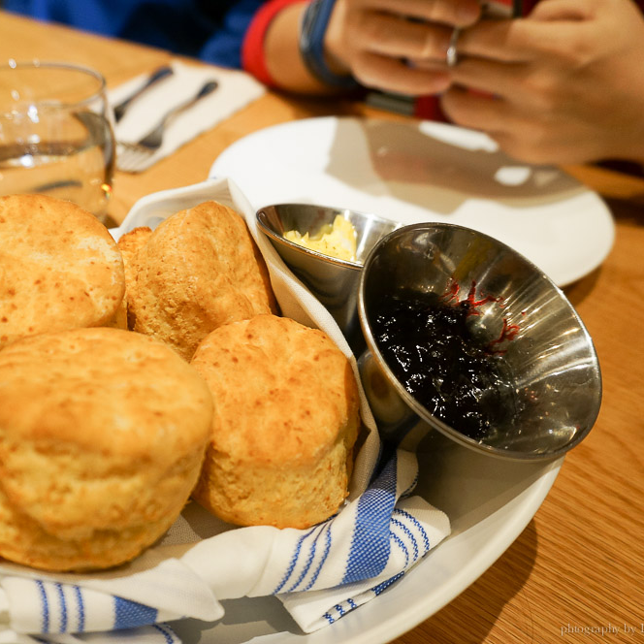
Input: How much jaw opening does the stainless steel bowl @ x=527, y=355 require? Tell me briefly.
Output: The span of the stainless steel bowl @ x=527, y=355 from edge to edge is 3.6in.
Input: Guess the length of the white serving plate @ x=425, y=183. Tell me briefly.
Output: A ruler laid along the white serving plate @ x=425, y=183 would read about 8.0in.
